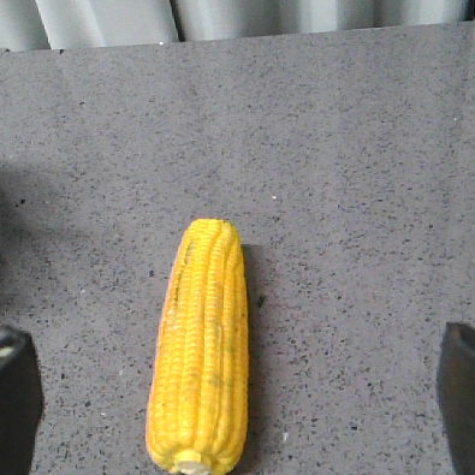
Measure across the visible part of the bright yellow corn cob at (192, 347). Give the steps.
Physical size ~ 4.8 cm
Opposite edges: (158, 347), (247, 349)
Size in pixels = sqrt((247 - 158)**2 + (349 - 347)**2) = 89 px
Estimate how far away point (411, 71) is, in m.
0.540
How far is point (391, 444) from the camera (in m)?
0.300
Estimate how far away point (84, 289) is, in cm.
40.3
